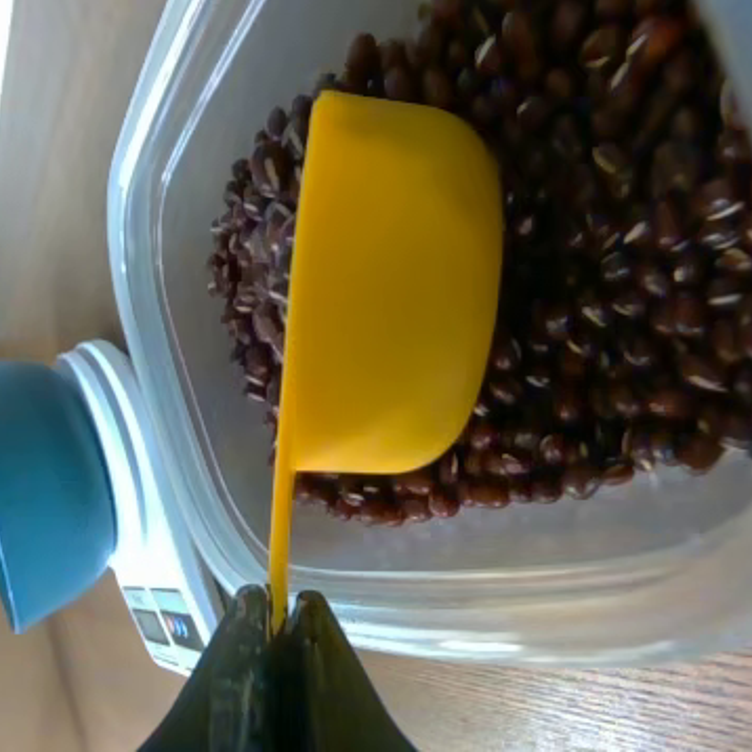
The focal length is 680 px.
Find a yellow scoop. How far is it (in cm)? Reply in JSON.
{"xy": [395, 259], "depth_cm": 10.0}
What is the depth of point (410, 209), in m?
0.101
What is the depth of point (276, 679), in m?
0.073
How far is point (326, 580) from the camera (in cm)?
14.2
